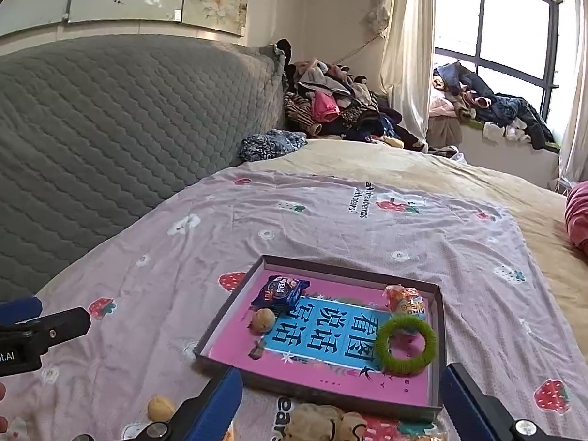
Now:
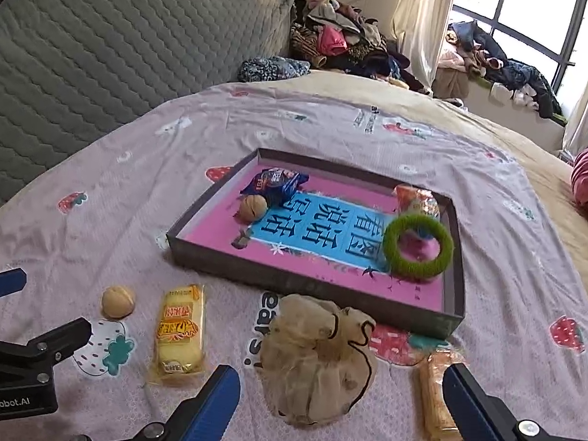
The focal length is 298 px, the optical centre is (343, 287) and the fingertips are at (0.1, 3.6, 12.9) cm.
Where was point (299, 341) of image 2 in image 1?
out of view
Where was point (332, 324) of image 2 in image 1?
[330, 431]
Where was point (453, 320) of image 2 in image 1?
[435, 410]
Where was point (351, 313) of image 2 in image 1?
[345, 420]
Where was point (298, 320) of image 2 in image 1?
[305, 428]
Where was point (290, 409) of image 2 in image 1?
out of view
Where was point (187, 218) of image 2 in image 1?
[209, 334]
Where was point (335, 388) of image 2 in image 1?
out of view
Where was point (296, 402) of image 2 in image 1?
out of view
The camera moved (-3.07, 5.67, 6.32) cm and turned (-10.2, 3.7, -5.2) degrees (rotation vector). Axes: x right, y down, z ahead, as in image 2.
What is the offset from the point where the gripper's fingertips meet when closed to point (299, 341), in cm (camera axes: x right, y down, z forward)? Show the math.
Match in image 1: out of view, so can't triangulate
Estimated depth ≈ 20.1 cm
Right of the camera = (x − centre x) × depth ÷ focal length = (299 − 343) × 20.1 ÷ 298 = -3.0 cm
Down from the camera = (y − centre y) × depth ÷ focal length = (341 − 287) × 20.1 ÷ 298 = 3.6 cm
From the fingertips = (right, down, depth) − fingertips = (-3.0, 3.6, 20.1) − (0.1, 3.6, 12.9) = (-3.1, 0.0, 7.2) cm
Is that point where the fingertips would close? no
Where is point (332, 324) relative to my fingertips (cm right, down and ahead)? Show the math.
Match in image 1: (330, 431)
Lens distortion: too large to triangulate
Estimated depth ≈ 20.1 cm
Right of the camera = (x − centre x) × depth ÷ focal length = (332 − 343) × 20.1 ÷ 298 = -0.7 cm
Down from the camera = (y − centre y) × depth ÷ focal length = (324 − 287) × 20.1 ÷ 298 = 2.5 cm
From the fingertips = (right, down, depth) − fingertips = (-0.7, 2.5, 20.1) − (0.1, 3.6, 12.9) = (-0.8, -1.1, 7.2) cm
Is that point where the fingertips would close? no
